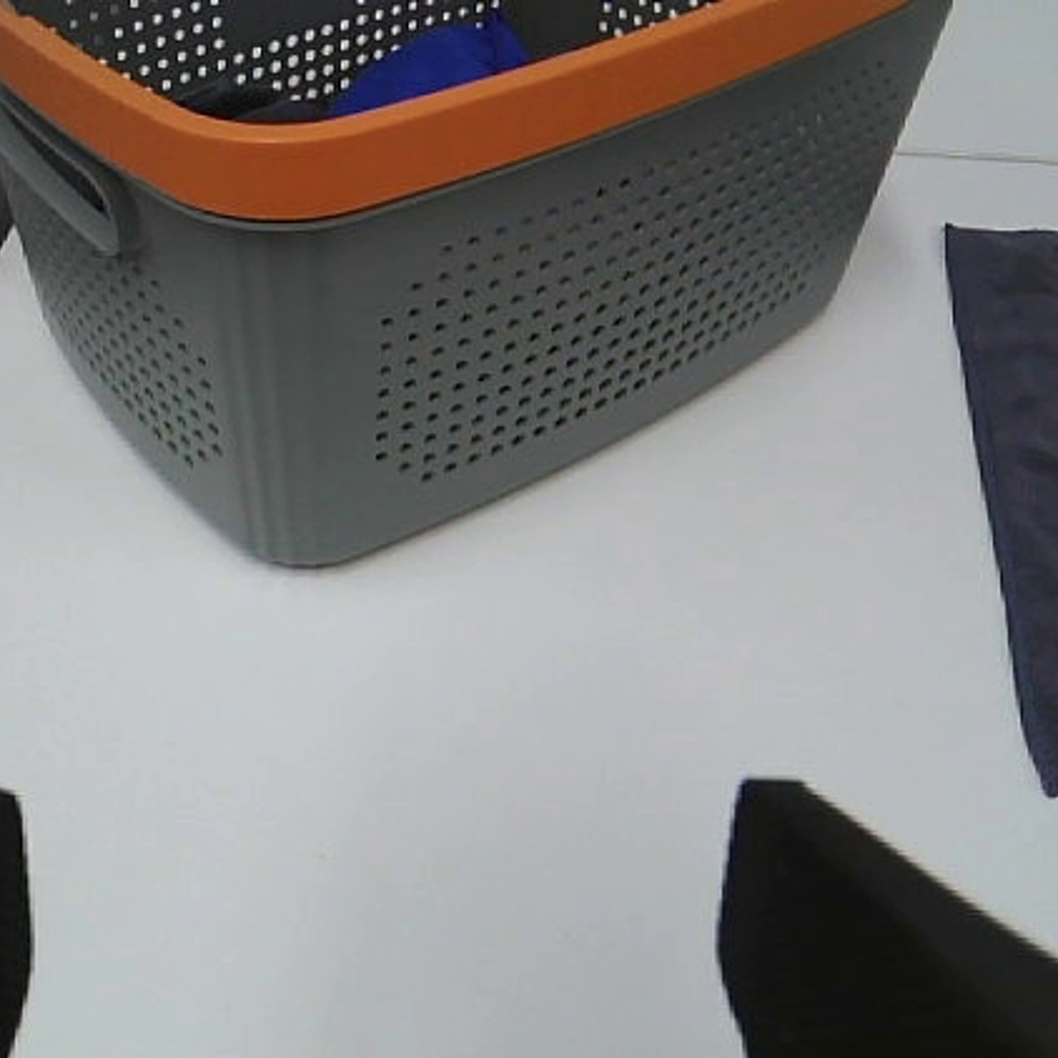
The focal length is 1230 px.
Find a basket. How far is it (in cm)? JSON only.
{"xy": [357, 324], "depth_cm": 38.5}
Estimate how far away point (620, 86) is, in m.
0.367
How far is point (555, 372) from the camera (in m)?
0.458
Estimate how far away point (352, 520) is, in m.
0.458
